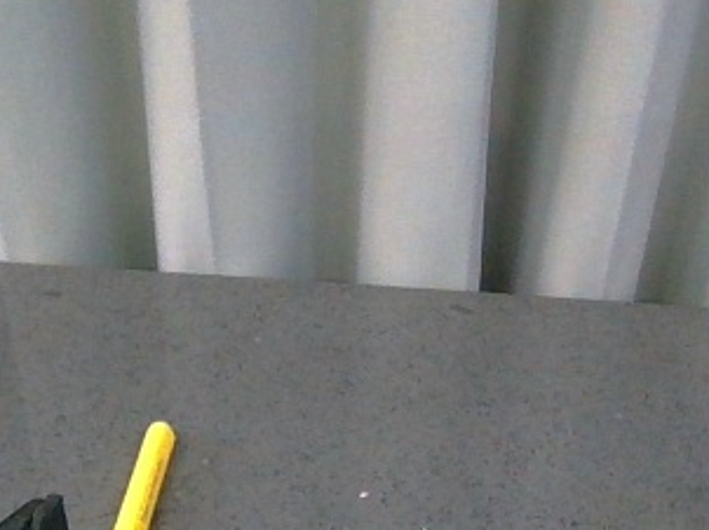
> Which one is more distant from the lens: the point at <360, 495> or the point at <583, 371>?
the point at <583, 371>
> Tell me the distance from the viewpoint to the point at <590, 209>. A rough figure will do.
0.65m
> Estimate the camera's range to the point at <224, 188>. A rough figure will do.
0.64m
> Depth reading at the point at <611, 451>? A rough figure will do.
0.52m
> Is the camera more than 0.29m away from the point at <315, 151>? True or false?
true
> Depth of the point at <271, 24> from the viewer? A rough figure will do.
0.60m
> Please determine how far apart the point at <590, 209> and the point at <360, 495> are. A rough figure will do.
0.28m
